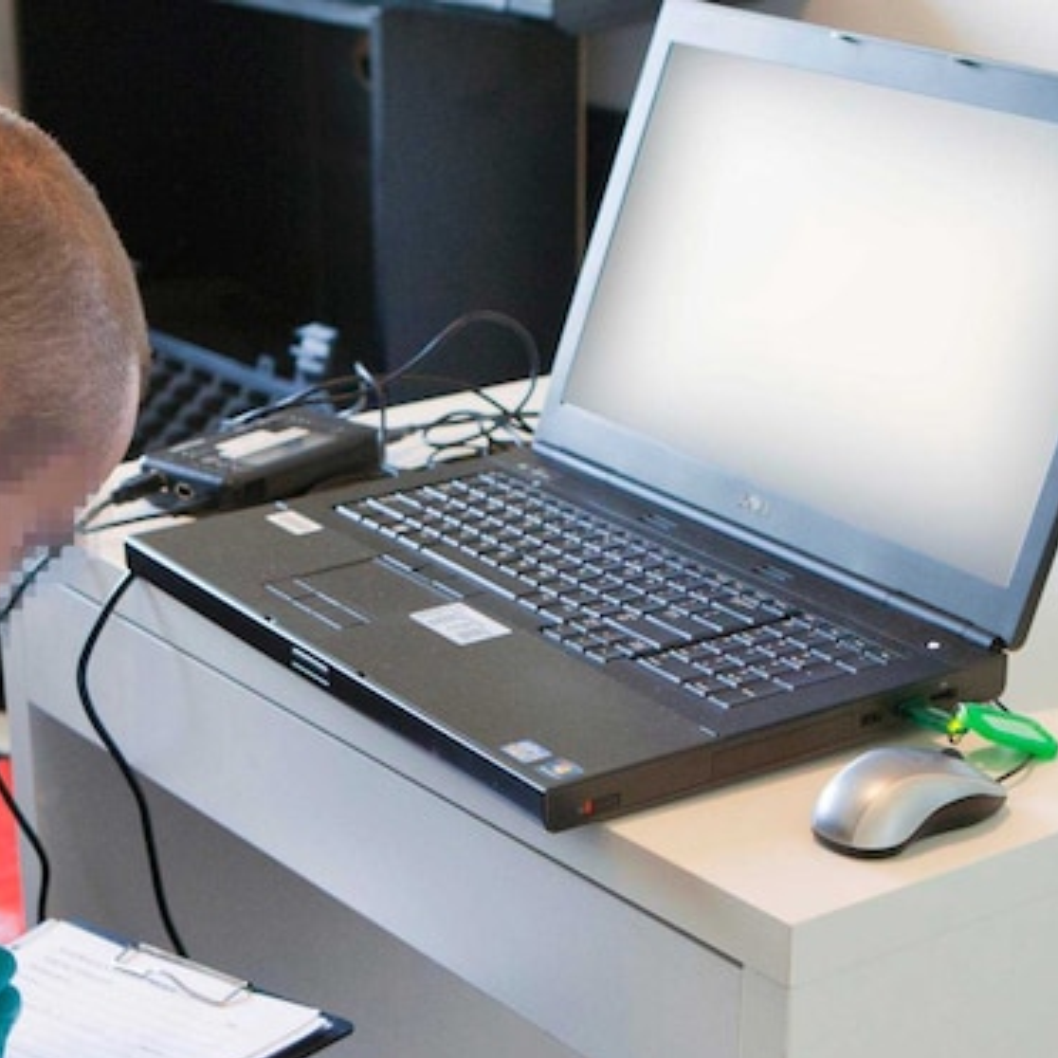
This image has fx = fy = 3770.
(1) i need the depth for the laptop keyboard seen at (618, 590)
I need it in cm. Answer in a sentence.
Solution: The laptop keyboard seen at (618, 590) sits 181.1 cm from the camera.
